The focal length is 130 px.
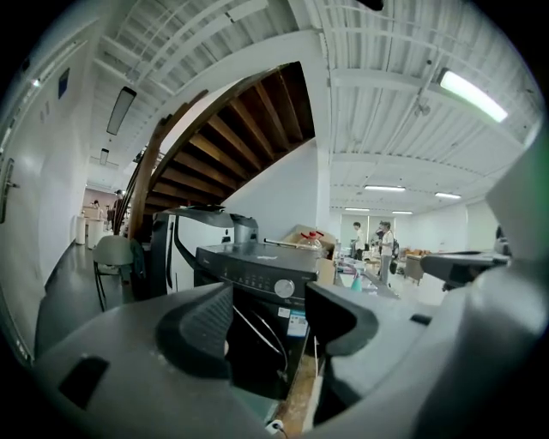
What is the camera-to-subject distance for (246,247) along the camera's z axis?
2.593 ft

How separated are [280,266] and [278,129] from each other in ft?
5.36

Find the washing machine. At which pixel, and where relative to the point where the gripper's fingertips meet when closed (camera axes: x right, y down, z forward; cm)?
(256, 288), offset (-6.2, 19.7, 32.5)

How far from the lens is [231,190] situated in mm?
2210

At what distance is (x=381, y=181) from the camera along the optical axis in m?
3.00

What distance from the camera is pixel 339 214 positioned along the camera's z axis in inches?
218.06

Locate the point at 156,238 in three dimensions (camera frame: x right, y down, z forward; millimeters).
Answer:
(-942, 156, 843)

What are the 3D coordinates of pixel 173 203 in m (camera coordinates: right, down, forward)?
(-1.536, -0.253, 1.732)

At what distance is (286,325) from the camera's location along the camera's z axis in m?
0.38

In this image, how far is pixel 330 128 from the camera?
1424 millimetres

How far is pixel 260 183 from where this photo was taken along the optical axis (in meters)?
2.09

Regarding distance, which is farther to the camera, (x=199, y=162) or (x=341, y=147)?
(x=341, y=147)

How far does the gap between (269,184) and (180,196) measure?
1377 millimetres

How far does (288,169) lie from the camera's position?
6.436 feet

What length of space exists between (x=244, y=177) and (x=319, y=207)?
1.30 meters

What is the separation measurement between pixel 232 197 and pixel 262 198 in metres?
0.58

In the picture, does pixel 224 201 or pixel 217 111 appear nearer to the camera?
pixel 217 111

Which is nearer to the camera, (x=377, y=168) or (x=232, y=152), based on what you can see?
(x=232, y=152)
